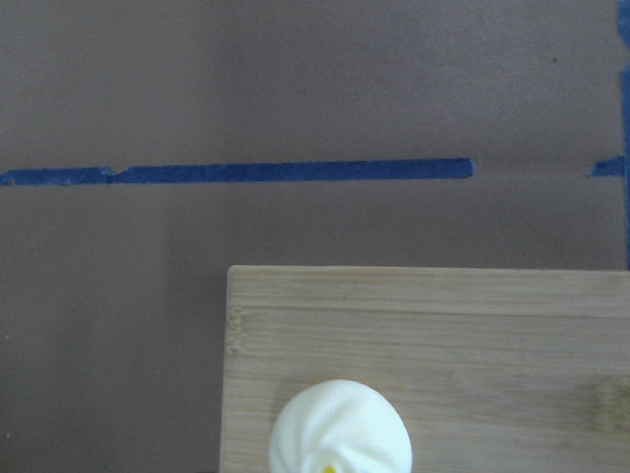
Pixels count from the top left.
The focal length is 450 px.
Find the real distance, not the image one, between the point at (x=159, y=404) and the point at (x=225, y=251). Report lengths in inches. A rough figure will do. 3 in.
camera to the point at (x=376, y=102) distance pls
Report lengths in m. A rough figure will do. 0.23 m.
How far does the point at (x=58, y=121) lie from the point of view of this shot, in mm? 267 mm.
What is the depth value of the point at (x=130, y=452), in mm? 240 mm.
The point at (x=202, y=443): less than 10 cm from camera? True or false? False.
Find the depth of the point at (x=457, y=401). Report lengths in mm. 198 mm.
